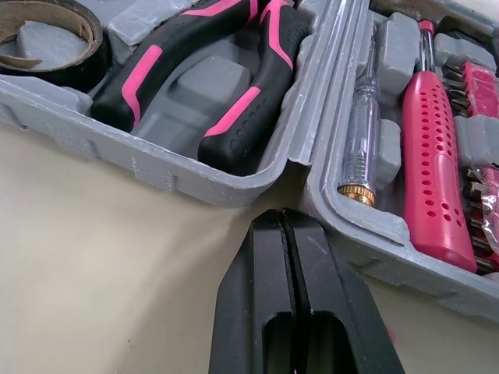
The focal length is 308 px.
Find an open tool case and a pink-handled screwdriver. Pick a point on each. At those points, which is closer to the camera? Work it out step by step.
Open tool case: at (156, 165), depth ~ 8.2 cm
Pink-handled screwdriver: at (433, 156), depth ~ 10.9 cm
Depths: 8.2 < 10.9
Closer to the camera: open tool case
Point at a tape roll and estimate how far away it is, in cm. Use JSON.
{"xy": [88, 67], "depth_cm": 9.6}
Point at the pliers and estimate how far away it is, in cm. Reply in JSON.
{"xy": [234, 113], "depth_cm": 9.2}
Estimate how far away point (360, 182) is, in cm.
9.6
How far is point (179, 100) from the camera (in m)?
0.111
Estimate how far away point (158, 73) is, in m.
0.100
